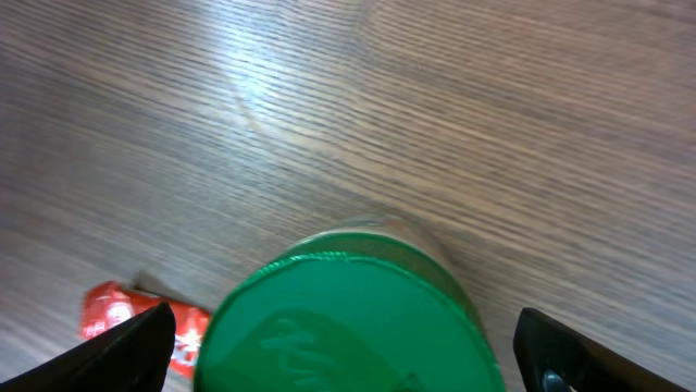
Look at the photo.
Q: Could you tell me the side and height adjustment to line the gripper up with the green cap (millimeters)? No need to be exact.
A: left by 2 mm and up by 17 mm
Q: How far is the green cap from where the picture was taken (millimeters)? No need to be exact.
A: 72 mm
